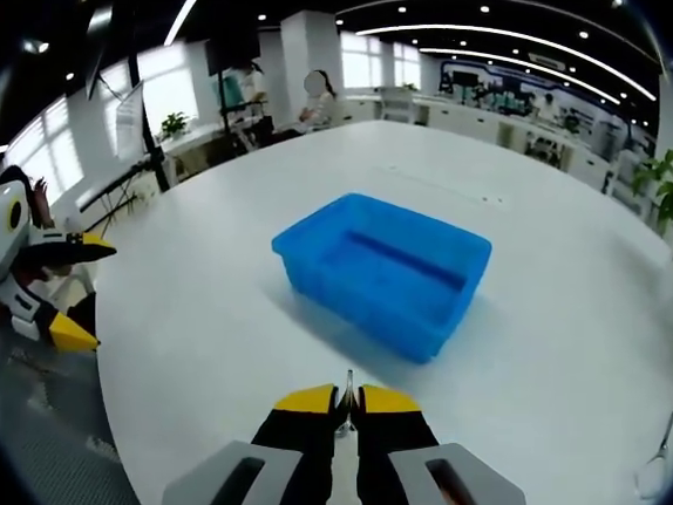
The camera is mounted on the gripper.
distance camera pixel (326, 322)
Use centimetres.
20.7
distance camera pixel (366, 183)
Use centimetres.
42.9
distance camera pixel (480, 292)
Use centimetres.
21.6
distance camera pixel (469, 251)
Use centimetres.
20.7
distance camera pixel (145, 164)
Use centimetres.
53.5
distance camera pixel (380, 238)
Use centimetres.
27.7
